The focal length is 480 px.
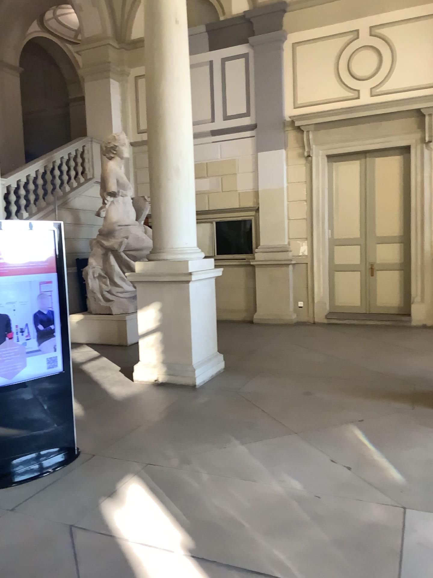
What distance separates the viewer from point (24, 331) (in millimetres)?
3535

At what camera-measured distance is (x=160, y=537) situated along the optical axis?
2.61 metres

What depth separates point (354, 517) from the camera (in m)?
2.72

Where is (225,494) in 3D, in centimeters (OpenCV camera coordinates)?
(6, 134, 302)

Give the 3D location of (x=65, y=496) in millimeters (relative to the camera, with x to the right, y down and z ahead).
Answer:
(-960, 1367, 3059)

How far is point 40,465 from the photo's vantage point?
335 centimetres

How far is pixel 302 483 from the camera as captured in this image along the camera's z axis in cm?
312

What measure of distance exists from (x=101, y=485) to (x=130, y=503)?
339mm

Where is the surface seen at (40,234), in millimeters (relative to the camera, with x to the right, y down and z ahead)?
(-1293, -353, 3537)

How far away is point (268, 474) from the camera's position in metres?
3.26

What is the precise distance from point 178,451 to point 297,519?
3.99 ft

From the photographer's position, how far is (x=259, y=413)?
14.7 feet

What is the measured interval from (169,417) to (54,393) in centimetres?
123

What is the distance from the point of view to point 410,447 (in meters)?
3.62

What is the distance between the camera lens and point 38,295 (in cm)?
358
